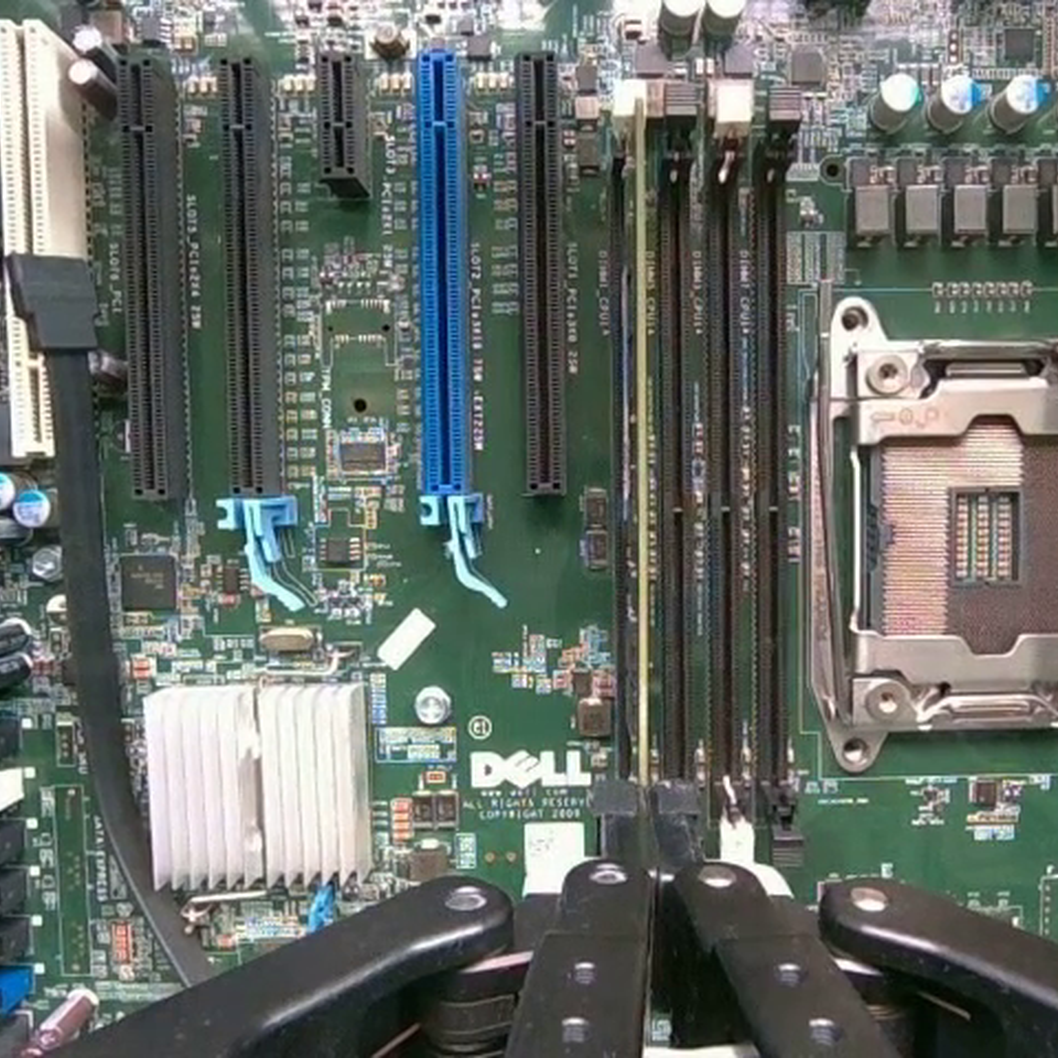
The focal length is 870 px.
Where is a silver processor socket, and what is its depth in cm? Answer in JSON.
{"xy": [988, 541], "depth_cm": 19.0}
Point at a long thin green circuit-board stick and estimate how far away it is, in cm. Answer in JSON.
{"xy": [642, 439], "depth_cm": 18.0}
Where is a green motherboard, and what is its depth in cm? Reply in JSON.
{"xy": [380, 329], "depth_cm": 18.8}
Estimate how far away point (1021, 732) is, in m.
0.19
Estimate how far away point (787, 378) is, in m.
0.19
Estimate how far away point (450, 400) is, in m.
0.18
